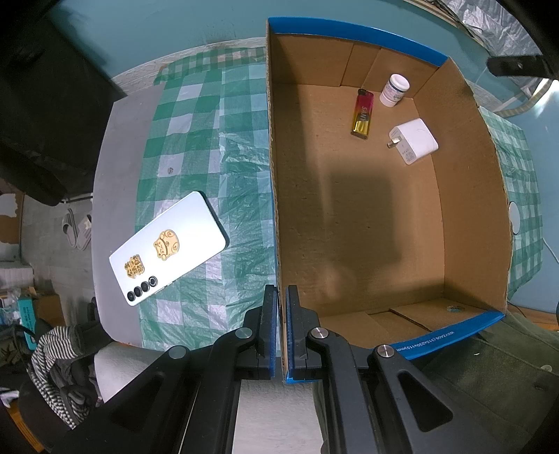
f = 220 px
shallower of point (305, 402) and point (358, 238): point (358, 238)
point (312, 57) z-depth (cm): 18.2
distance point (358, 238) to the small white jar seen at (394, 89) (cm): 19.9
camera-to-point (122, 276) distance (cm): 21.6
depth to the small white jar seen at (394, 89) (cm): 19.5
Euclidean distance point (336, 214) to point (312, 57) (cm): 19.0
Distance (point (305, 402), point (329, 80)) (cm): 75.0
